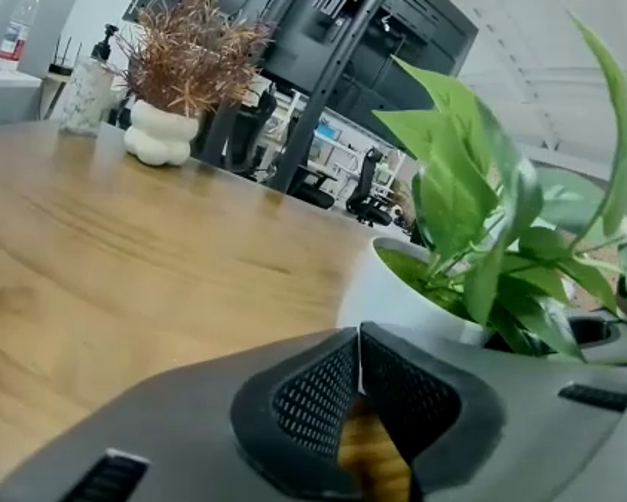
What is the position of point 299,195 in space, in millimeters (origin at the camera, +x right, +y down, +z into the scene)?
(-127, -469, 1873)

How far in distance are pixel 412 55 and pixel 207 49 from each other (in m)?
0.705

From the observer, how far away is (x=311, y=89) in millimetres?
550

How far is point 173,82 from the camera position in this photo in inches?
9.06

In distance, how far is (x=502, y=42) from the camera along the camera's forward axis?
1252mm

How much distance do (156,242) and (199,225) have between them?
2.32 inches

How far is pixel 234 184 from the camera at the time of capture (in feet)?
1.270

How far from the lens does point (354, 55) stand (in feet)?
1.733

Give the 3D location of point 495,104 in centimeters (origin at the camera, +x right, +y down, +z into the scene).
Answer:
(268.0, -217.5, 222.7)

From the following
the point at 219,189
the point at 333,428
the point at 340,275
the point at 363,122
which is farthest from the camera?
the point at 363,122

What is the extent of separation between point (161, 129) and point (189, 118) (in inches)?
1.92

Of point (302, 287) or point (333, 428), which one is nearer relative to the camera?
point (333, 428)

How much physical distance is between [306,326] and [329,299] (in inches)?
1.89

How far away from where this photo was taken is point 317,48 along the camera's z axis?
1.635 feet

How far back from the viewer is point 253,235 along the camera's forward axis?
0.262 metres

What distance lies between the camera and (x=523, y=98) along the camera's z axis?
179.6 centimetres

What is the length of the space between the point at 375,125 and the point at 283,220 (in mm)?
527

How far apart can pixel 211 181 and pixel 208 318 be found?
279mm

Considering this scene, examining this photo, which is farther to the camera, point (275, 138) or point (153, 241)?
point (275, 138)

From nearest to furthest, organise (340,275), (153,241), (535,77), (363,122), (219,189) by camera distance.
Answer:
(153,241), (340,275), (219,189), (363,122), (535,77)

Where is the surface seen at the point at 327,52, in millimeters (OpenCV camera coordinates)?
(18, -570, 503)

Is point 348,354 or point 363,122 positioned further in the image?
point 363,122

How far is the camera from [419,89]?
611 millimetres
